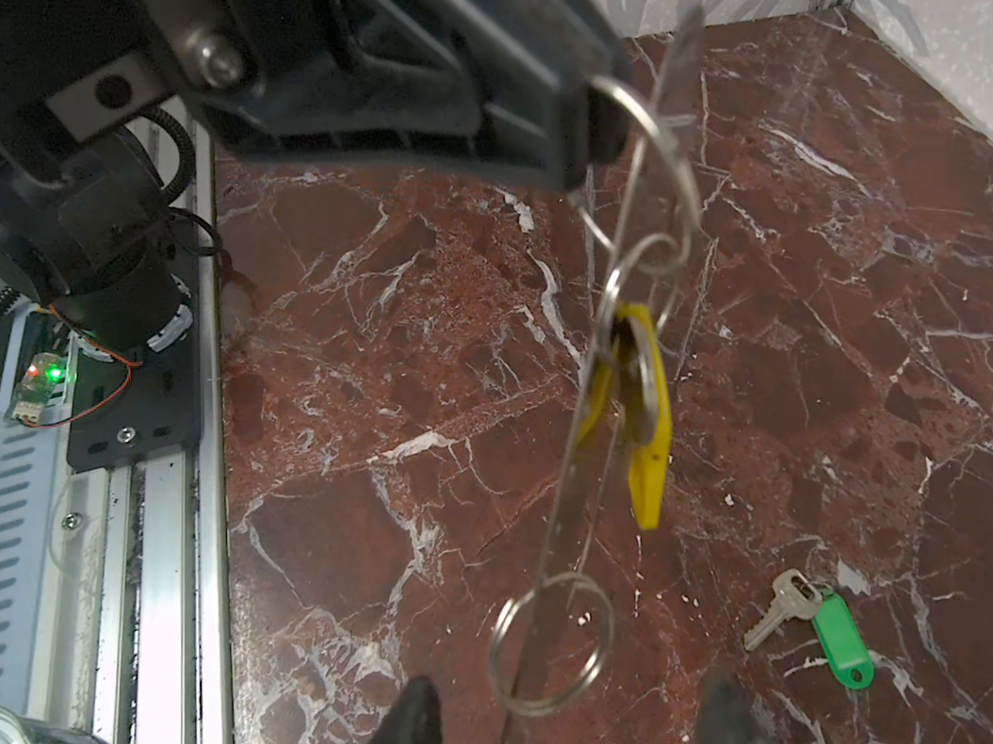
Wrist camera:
**Where does the green-tagged key sit laterally compared with the fingertips?**
Right: 6.3 inches.

**How far past the fingertips, in the pointing direction, is the green-tagged key?**
6.7 inches.

